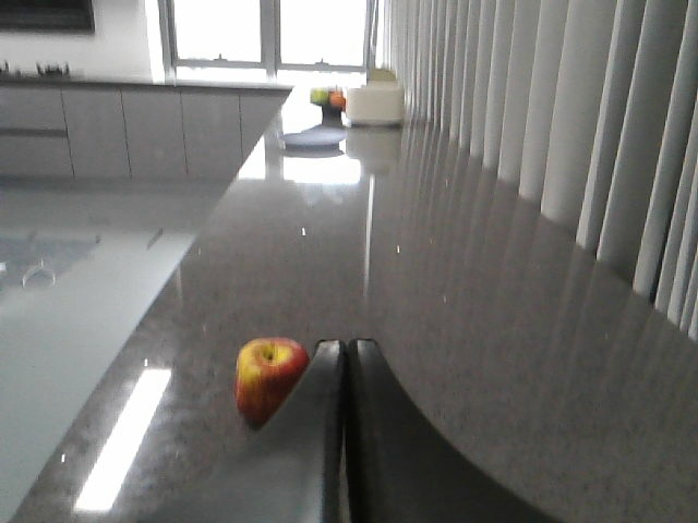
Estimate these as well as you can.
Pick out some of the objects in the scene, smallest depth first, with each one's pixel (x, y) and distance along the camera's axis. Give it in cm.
- red apple: [267, 369], 45.6 cm
- white corrugated curtain: [589, 108], 98.4 cm

